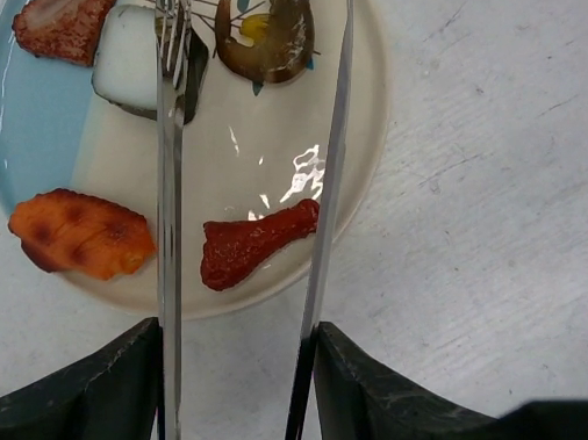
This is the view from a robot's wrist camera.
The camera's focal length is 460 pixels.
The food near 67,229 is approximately 3.6 centimeters in width.
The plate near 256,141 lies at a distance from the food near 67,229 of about 9.9 centimeters.
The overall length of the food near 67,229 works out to 7.5 centimeters.
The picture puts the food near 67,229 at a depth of 21.7 centimeters.
